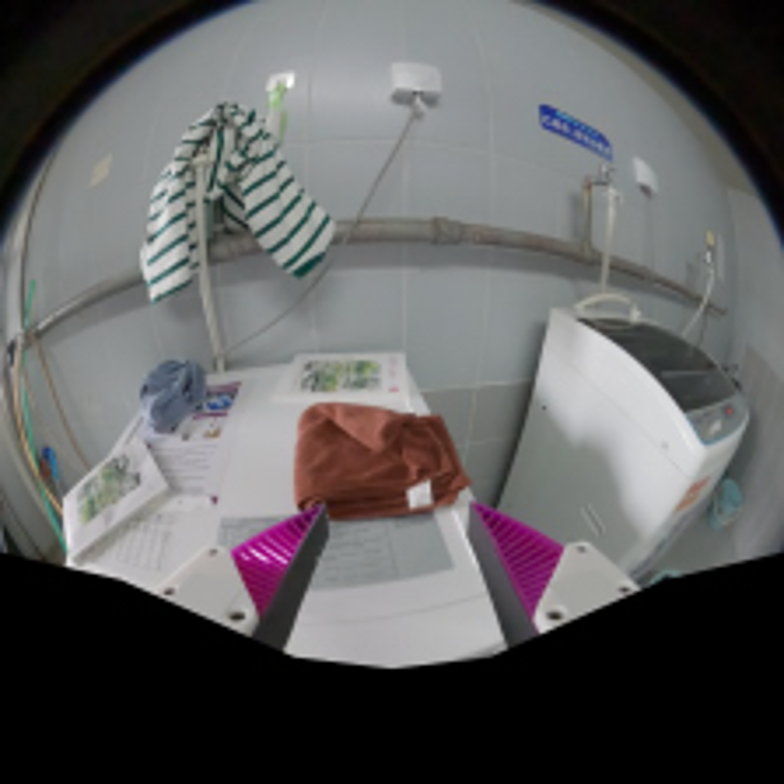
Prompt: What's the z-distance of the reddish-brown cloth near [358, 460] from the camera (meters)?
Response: The reddish-brown cloth near [358, 460] sits about 0.342 meters away.

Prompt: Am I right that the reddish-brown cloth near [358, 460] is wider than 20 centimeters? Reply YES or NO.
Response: NO

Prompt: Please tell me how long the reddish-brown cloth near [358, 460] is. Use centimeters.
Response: I'd guess 19.3 centimeters.

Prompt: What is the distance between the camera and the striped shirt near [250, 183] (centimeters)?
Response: About 32.7 centimeters.

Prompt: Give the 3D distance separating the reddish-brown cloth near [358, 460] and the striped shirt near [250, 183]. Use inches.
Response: About 16.2 inches, straight-line.

